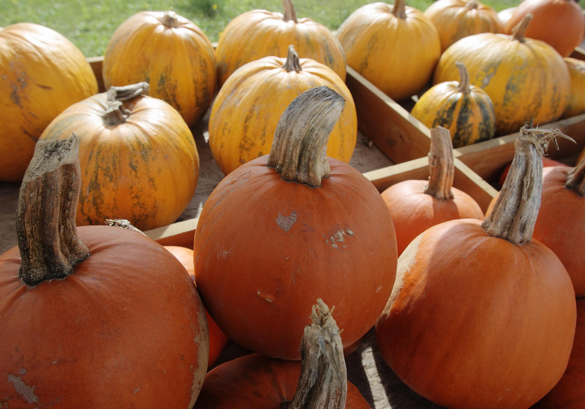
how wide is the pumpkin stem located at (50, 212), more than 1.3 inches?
yes
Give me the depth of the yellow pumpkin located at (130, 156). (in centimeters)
Looks like 84.9 centimeters.
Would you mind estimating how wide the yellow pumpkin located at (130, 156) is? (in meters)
0.213 meters, roughly.
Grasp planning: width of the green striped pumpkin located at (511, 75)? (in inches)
About 9.6 inches.
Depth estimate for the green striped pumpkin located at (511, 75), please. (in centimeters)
That's 112.8 centimeters.
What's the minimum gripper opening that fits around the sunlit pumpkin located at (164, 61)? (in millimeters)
201 millimeters, roughly.
